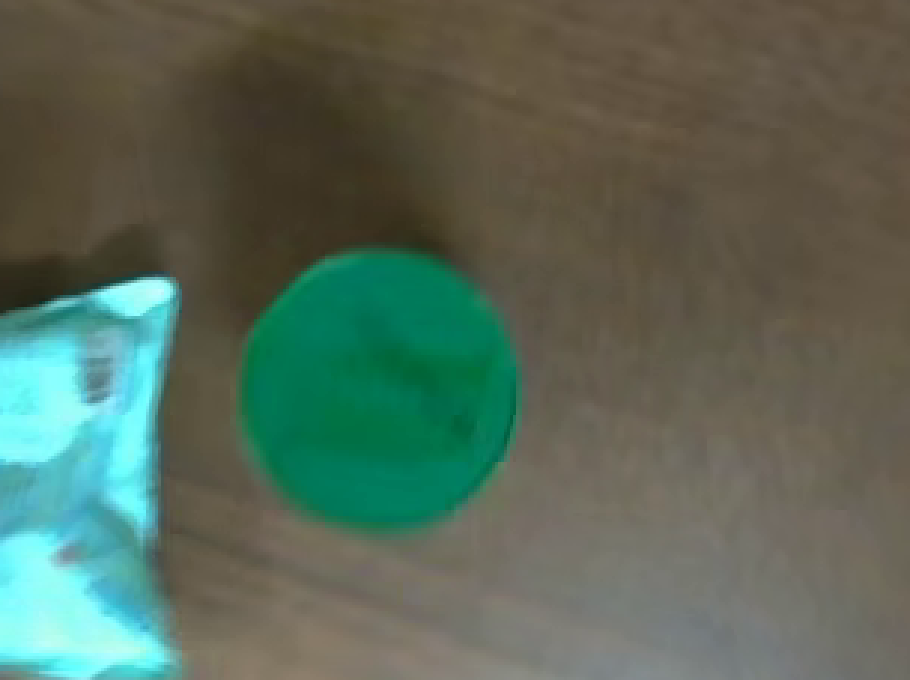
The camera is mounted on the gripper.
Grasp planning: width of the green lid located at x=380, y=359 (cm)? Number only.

6.3

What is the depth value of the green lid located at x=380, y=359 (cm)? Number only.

22.3

